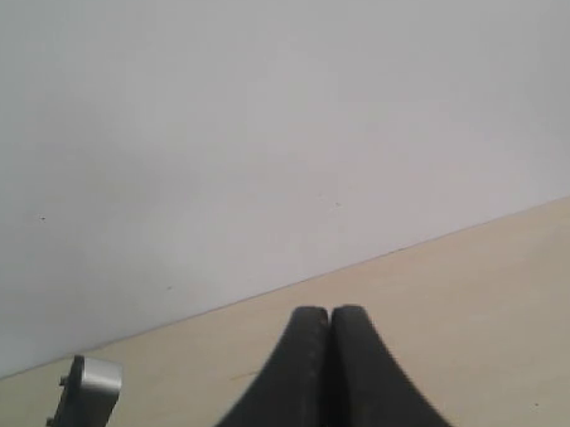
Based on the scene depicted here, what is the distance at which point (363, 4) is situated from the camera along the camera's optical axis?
585 millimetres

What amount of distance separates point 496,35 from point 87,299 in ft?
1.690

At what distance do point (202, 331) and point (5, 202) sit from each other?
253 mm

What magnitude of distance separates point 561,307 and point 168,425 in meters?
0.383

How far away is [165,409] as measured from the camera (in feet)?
2.039

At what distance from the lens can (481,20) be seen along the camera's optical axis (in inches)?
24.14

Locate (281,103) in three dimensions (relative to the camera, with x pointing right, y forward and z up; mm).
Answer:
(-3, 623, 111)

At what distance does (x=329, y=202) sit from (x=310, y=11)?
21.0cm

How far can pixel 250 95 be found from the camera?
0.613 m

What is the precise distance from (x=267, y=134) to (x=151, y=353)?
0.286 meters

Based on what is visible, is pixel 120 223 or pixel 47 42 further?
pixel 120 223

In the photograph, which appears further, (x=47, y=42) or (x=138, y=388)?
(x=138, y=388)

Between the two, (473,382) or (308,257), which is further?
(308,257)

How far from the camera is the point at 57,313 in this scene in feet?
2.288

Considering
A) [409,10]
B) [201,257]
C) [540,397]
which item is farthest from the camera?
[201,257]

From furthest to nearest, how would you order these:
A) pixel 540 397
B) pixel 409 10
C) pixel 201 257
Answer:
pixel 201 257 → pixel 409 10 → pixel 540 397

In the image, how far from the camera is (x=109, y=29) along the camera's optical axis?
560 mm

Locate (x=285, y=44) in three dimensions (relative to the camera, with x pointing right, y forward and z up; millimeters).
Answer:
(1, 592, 163)

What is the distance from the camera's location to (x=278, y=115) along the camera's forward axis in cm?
62.8

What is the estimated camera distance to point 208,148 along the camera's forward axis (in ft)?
2.075

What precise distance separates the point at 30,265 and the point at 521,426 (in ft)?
1.614

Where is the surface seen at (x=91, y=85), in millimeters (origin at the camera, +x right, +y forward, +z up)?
(-177, 583, 119)

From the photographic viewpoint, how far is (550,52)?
64.3 cm
